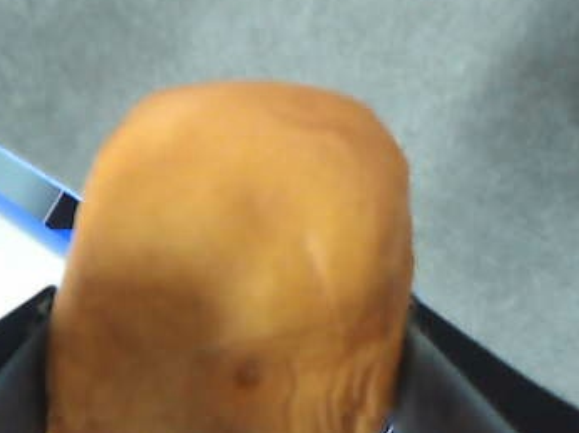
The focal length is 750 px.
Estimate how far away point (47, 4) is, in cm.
33.9
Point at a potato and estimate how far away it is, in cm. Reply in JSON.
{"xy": [228, 328], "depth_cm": 9.5}
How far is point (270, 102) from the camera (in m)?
0.112
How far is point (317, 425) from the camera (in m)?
0.099
